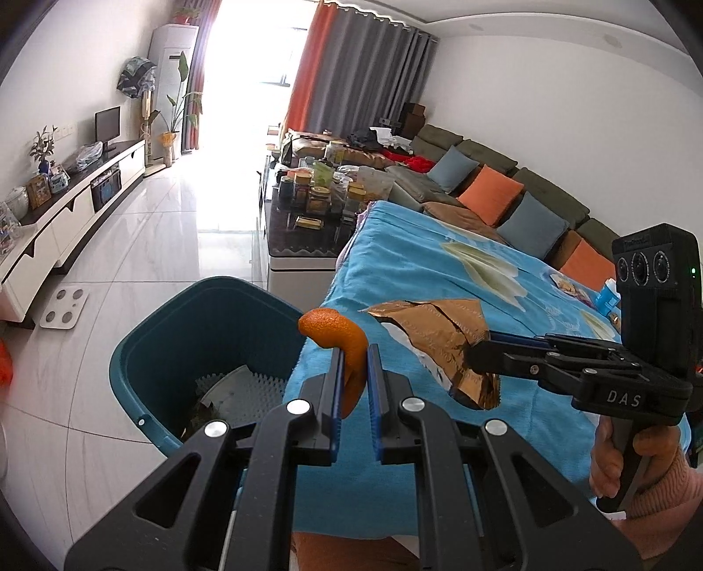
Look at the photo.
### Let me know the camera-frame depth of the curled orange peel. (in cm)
The estimated depth of the curled orange peel from the camera is 12.9 centimetres.

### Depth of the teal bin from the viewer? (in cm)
The camera is separated from the teal bin by 25.0 centimetres.

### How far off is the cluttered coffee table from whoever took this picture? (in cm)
Measured from the camera, the cluttered coffee table is 105.4 centimetres away.

